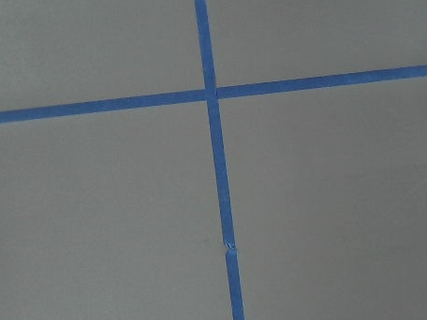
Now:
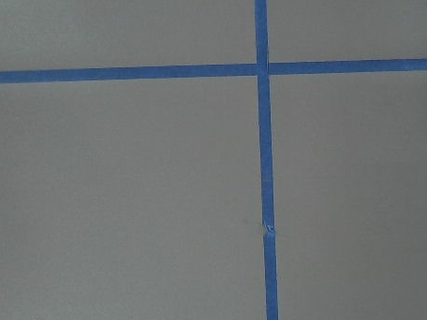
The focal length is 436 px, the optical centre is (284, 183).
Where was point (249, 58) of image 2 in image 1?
[197, 84]
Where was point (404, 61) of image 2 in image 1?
[346, 75]
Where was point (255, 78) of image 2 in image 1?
[204, 103]
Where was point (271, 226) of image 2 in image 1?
[231, 244]
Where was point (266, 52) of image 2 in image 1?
[213, 78]
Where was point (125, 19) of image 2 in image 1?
[75, 57]
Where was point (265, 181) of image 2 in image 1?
[222, 201]
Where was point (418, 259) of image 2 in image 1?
[377, 265]
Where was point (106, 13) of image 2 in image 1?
[57, 53]
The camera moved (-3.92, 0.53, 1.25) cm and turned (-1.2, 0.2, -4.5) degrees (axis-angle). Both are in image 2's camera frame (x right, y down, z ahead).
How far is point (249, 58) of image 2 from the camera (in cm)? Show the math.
Same point in image 1: (197, 84)
Lens distortion: small
Without the rotation = (197, 84) rotated by (1.2, -0.2, 4.5) degrees = (203, 68)
Shift in x = 203 - 249 = -46 px
Pixels from centre = 203 - 284 = -81 px
Depth = (focal length × move right - pixels from centre × move ahead) / shift = (436 × (-3.92) - (-81) × 1.25) / (-46) = (-1709.12 - (-101.25)) / (-46) = -1607.87 / (-46) = 35.0 cm
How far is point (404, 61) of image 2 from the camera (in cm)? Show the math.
Same point in image 1: (346, 75)
Lens distortion: small
Without the rotation = (346, 75) rotated by (1.2, -0.2, 4.5) degrees = (353, 71)
Shift in x = 353 - 404 = -51 px
Pixels from centre = 353 - 284 = 69 px
Depth = (focal length × move right - pixels from centre × move ahead) / shift = (436 × (-3.92) - 69 × 1.25) / (-51) = (-1709.12 - 86.25) / (-51) = -1795.37 / (-51) = 35.2 cm
